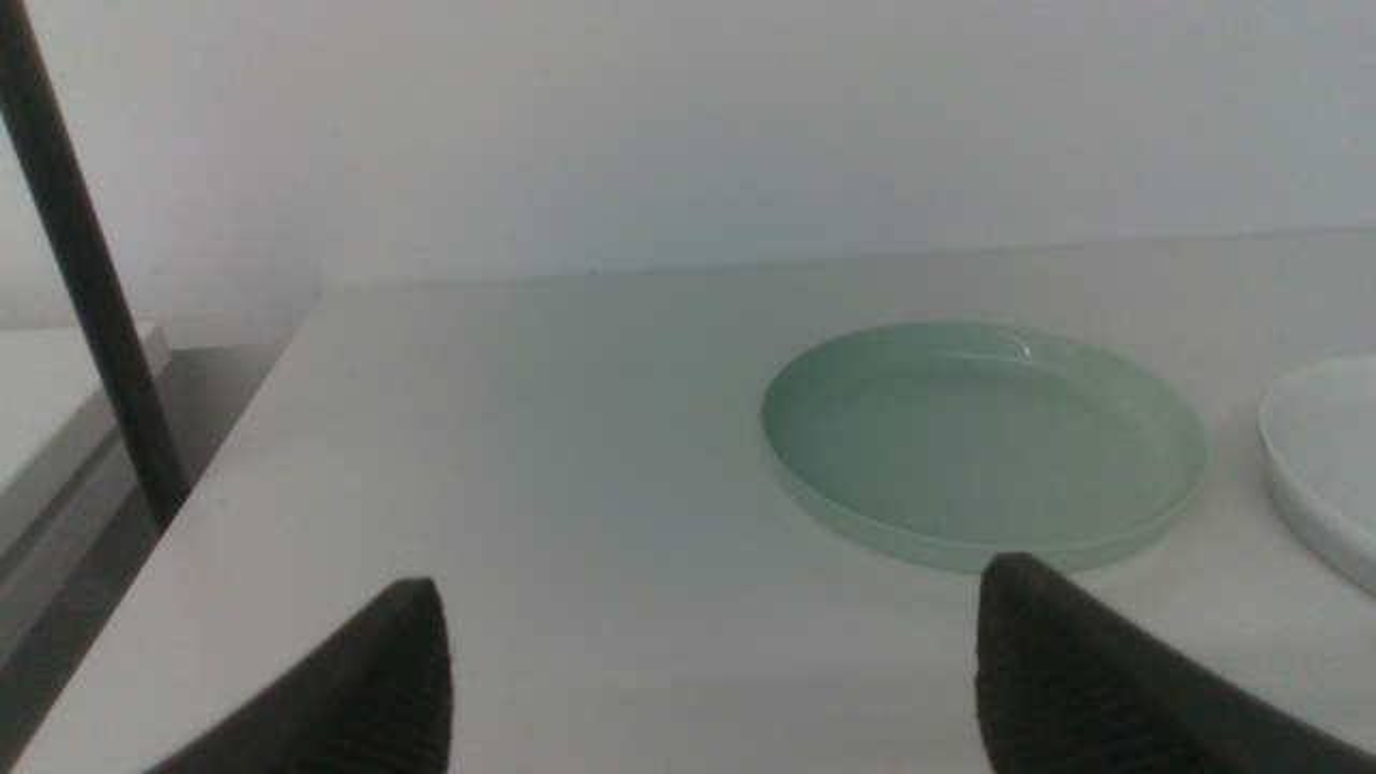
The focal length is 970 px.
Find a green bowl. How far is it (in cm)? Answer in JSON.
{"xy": [983, 439], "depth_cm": 43.6}
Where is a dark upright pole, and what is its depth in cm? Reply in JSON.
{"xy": [89, 280], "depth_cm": 37.2}
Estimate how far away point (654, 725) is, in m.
0.306
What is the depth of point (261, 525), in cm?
41.1
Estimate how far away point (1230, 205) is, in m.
0.624
